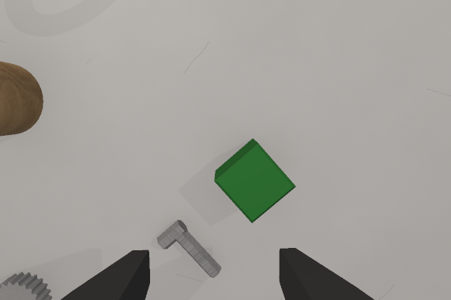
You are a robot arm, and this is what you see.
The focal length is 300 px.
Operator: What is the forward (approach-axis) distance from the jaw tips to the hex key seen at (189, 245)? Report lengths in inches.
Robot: 1.5 in
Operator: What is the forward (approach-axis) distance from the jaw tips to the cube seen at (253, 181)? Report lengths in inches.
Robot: 0.7 in
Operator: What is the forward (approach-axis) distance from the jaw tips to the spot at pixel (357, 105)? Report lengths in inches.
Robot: 1.7 in
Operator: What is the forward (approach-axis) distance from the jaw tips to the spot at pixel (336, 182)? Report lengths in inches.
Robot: 1.7 in
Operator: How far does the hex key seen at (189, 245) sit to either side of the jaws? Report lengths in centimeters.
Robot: Left 1.3 cm
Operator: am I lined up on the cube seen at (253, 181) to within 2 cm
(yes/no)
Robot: No
